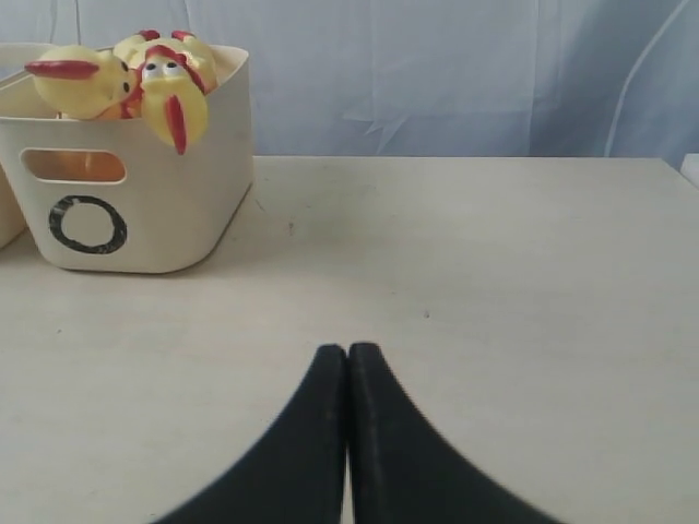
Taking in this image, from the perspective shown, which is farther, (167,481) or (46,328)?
(46,328)

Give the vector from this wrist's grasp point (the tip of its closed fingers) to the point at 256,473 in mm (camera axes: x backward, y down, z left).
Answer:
(50, -2, 11)

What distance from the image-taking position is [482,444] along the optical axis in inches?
12.83

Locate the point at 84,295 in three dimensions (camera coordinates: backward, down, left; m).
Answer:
(-0.451, 0.047, 0.219)

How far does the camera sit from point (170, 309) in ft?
1.43

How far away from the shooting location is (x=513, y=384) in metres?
0.37

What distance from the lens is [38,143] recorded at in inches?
15.68

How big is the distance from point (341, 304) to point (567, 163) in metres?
0.39

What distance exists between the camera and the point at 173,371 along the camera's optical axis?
37.7cm

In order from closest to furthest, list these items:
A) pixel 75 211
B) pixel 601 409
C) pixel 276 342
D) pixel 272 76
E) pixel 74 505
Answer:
pixel 74 505 < pixel 601 409 < pixel 276 342 < pixel 75 211 < pixel 272 76

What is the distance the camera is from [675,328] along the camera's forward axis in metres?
0.41

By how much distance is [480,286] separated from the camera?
1.506 feet

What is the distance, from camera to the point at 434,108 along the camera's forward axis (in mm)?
778

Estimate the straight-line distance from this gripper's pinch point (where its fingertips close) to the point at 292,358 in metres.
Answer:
0.28

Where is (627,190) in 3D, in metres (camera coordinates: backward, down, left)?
(-0.608, -0.054, -0.313)

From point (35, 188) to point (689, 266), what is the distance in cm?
55.4

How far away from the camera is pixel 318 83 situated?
77.8cm

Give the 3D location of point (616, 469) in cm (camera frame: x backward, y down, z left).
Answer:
(-31.2, 13.3, -15.4)

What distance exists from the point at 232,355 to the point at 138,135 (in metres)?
0.17

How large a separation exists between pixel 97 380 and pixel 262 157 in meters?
0.39

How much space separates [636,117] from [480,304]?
49.9 cm

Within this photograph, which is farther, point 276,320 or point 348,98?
point 348,98

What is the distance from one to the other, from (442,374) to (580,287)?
163mm

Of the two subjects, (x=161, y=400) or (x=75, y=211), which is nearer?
(x=161, y=400)

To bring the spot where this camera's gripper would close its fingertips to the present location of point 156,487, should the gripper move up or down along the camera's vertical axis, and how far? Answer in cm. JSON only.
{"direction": "down", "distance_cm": 10.7}

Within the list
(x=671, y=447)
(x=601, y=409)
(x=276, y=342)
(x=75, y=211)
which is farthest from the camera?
(x=75, y=211)

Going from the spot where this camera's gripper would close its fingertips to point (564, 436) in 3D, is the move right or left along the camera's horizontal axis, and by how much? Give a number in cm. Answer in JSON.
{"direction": "right", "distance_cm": 13.2}
